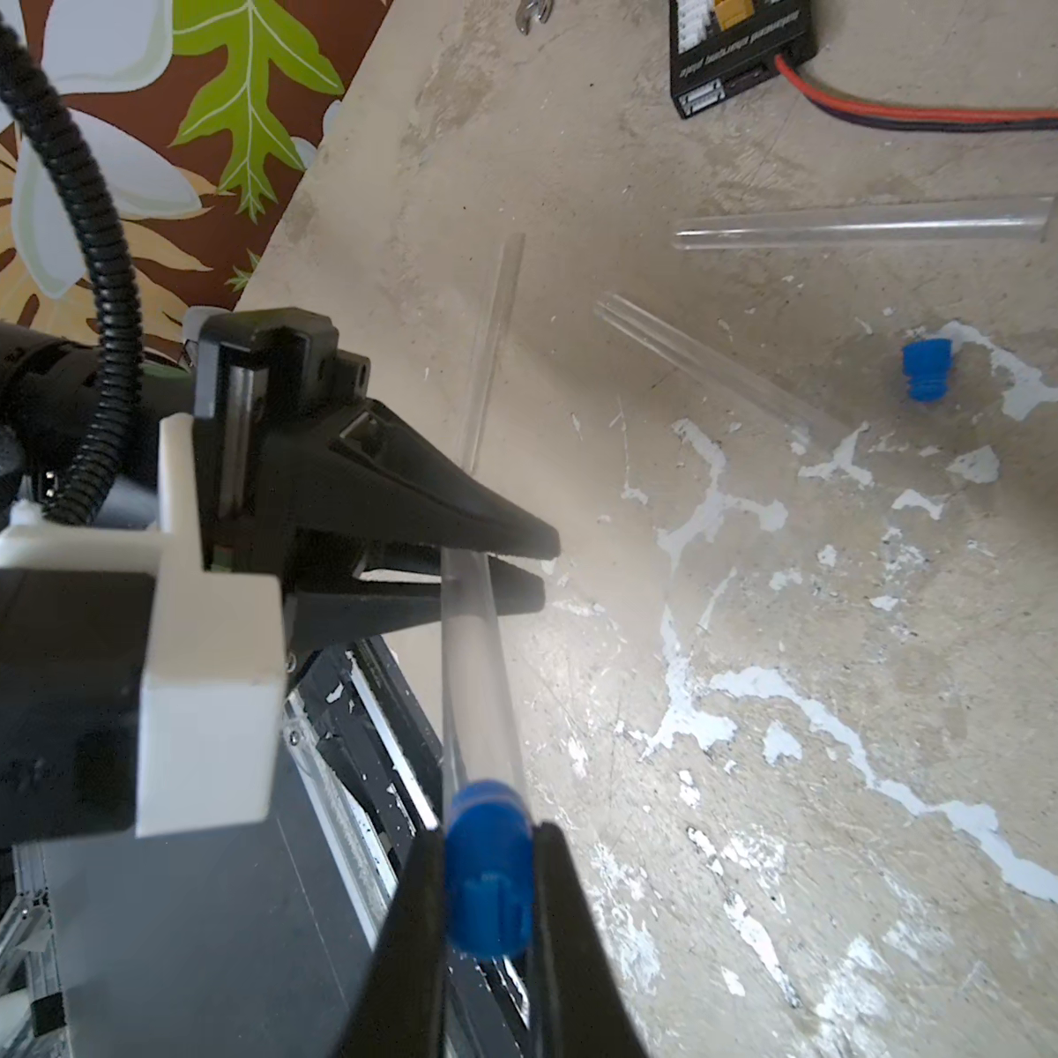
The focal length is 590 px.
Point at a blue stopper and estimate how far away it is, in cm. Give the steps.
Pixel: (487, 879)
Endpoints: (445, 870), (533, 870)
Size in pixels = 533 - 445 = 88 px
Real size ≈ 1.2 cm
Distance from the camera = focal length * real size / size in pixels = 590 * 1.2 / 88 = 8.0 cm
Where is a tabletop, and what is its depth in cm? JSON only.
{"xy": [1009, 733], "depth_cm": 21.1}
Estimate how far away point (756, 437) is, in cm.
27.9
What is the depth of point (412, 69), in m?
0.486
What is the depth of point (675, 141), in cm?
32.9
